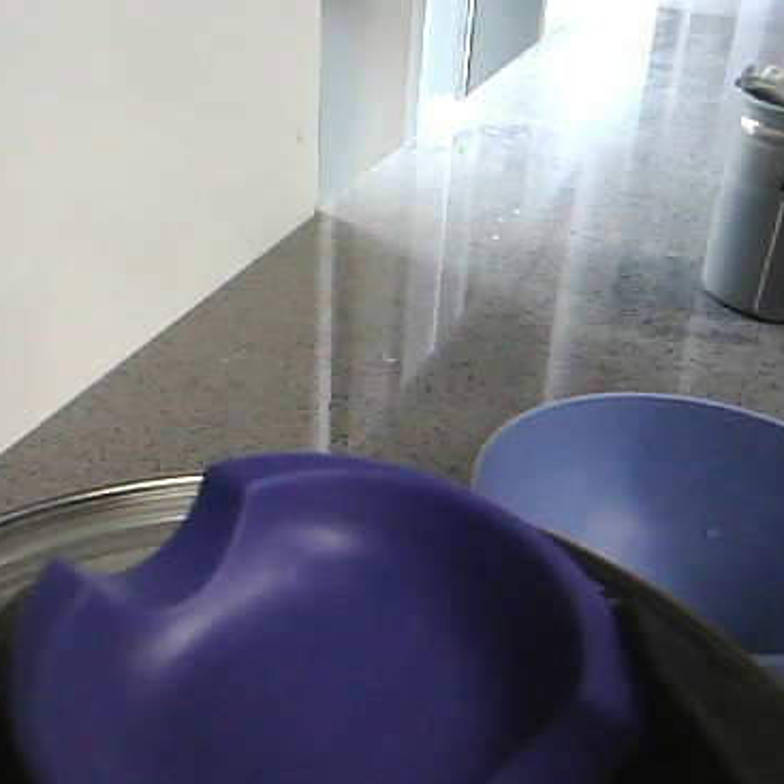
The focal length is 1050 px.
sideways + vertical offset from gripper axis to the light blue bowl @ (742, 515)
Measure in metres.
Right by 0.170 metres and down by 0.134 metres
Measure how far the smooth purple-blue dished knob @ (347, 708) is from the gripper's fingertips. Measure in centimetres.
Around 1.8 centimetres
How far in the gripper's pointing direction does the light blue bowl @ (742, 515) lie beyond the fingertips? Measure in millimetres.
Around 281 millimetres
